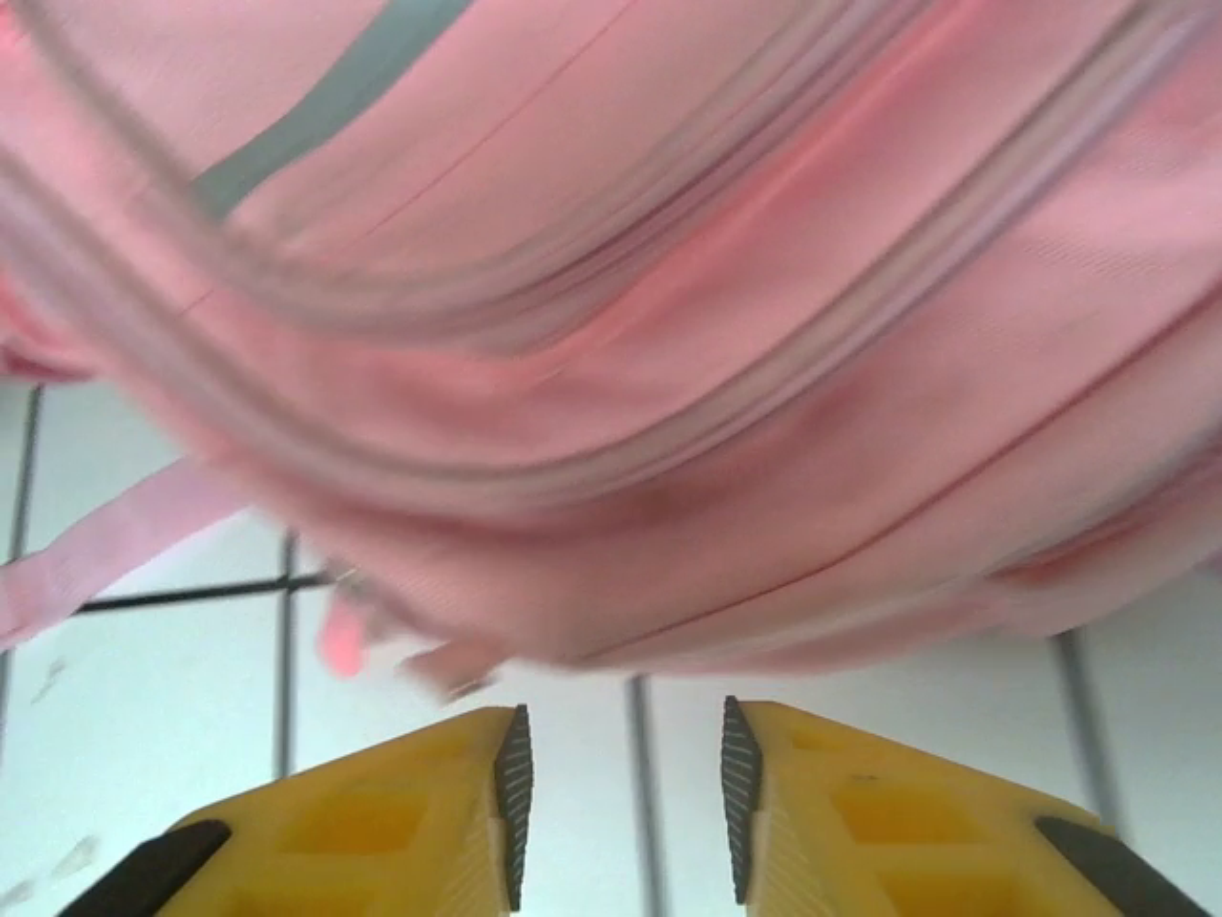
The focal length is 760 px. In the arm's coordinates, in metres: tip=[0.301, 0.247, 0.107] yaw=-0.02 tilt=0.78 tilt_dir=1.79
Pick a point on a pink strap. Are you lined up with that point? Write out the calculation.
Pink strap: pixel (176, 501)
Going straight down, the gripper lands at: (716, 717)
Offset right in the image ≈ -0.163 m
Offset up in the image ≈ 0.064 m
Image right, in the arm's axes = (cos(yaw), sin(yaw)) = (cos(-0.02), sin(-0.02)) = (1.000, -0.020)
Image up, in the arm's axes = (-sin(yaw), cos(yaw)) = (0.020, 1.000)
Move = offset right × image right + offset up × image up = -0.163 × (1.000, -0.020) + 0.064 × (0.020, 1.000) = (-0.162, 0.067) m
New position = tip + move = (0.301, 0.247) + (-0.162, 0.067) = (0.139, 0.314) m
Length of the move = √((-0.162)² + 0.067²) = 0.175 m
Lined up (within 0.02 m)? 0.175 ≥ 0.02, so no
